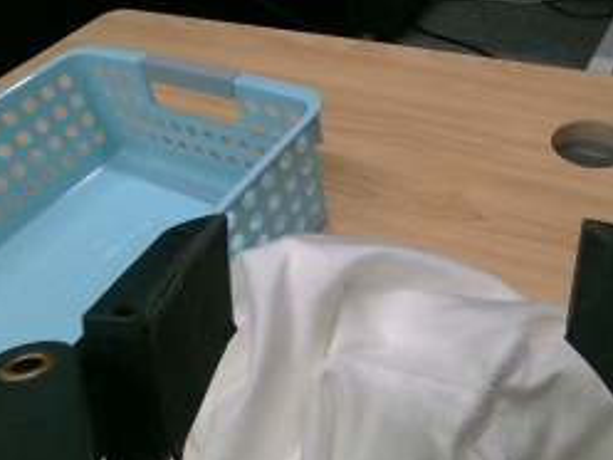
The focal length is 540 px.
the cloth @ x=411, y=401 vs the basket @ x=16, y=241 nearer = cloth
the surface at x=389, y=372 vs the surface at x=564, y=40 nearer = surface at x=389, y=372
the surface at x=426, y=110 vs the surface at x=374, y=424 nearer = surface at x=374, y=424
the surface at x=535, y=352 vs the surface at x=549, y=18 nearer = surface at x=535, y=352
